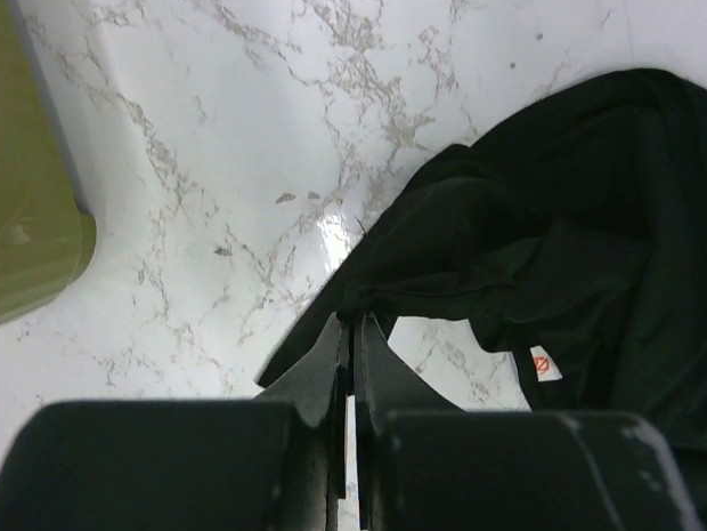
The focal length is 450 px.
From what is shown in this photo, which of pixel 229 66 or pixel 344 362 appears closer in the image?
pixel 344 362

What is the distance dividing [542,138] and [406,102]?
0.298ft

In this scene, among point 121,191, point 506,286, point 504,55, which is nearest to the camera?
point 506,286

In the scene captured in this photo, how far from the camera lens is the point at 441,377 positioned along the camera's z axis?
33.1cm

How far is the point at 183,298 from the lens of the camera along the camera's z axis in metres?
0.345

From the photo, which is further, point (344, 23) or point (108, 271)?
point (108, 271)

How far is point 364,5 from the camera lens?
0.288m

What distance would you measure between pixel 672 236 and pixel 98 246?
39.6 centimetres

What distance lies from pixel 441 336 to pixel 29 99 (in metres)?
0.324

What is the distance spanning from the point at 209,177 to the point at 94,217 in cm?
9.9

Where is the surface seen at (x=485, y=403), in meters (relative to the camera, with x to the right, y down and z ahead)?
(0.098, 0.102, 0.330)

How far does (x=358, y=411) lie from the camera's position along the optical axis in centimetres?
7.1

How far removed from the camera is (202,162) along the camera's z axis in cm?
32.2

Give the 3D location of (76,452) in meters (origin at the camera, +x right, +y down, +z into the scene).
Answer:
(-0.020, 0.013, 0.032)

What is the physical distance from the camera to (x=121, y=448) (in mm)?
32

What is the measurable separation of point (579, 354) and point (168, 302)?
300mm

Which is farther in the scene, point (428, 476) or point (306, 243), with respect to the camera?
point (306, 243)

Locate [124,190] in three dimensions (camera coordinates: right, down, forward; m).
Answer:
(-0.171, -0.056, 0.334)

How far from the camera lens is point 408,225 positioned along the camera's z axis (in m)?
0.209

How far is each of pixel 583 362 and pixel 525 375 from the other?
4.0cm

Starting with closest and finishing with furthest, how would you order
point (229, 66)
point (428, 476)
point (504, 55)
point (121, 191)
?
1. point (428, 476)
2. point (504, 55)
3. point (229, 66)
4. point (121, 191)

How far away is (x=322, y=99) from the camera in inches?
11.93

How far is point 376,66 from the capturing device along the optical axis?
294mm
